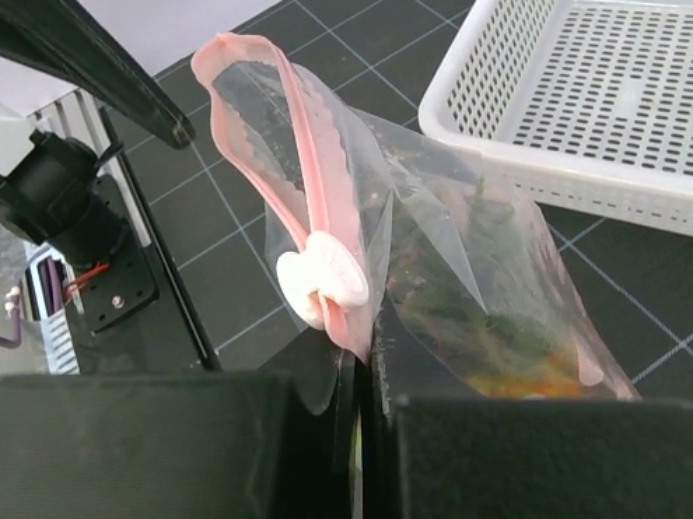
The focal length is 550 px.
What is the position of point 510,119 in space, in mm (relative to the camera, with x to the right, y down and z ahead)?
(154, -132, 503)

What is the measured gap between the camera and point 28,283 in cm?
58.3

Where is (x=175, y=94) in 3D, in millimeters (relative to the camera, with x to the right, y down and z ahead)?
(-216, -210, 692)

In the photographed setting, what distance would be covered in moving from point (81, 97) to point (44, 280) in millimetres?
298

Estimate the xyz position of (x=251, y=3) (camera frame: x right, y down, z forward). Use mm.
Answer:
(-133, -357, 749)

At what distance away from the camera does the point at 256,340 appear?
46.8cm

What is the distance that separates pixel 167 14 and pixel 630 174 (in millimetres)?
650

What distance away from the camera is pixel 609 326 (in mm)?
387

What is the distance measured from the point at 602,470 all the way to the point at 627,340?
1.297 feet

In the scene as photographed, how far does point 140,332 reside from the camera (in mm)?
503

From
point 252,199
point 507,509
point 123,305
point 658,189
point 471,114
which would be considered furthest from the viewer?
point 252,199

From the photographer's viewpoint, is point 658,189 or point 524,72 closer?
point 658,189

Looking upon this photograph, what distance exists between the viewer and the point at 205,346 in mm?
481

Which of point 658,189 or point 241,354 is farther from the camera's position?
point 241,354

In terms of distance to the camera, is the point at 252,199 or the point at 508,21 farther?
the point at 252,199

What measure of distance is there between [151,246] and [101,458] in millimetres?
552

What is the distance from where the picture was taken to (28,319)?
55.6cm

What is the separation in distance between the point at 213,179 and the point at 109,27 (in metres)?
0.307

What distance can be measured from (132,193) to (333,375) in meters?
0.580

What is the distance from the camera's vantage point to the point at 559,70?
521mm

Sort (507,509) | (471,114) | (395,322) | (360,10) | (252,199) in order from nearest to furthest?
(507,509) → (395,322) → (471,114) → (252,199) → (360,10)

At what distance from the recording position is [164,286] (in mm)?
523

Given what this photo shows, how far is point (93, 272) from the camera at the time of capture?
54.1cm
